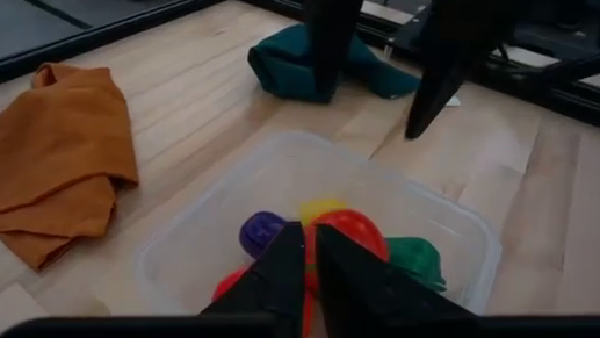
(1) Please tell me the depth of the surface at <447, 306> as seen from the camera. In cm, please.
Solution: 6.3 cm.
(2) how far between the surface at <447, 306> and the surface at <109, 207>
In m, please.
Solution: 0.274 m.
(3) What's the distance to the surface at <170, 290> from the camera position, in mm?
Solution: 255 mm.
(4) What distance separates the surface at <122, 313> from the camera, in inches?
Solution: 9.4 in.
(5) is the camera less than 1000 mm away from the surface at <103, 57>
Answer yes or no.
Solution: Yes.
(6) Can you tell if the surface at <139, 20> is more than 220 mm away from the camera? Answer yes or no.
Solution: Yes.
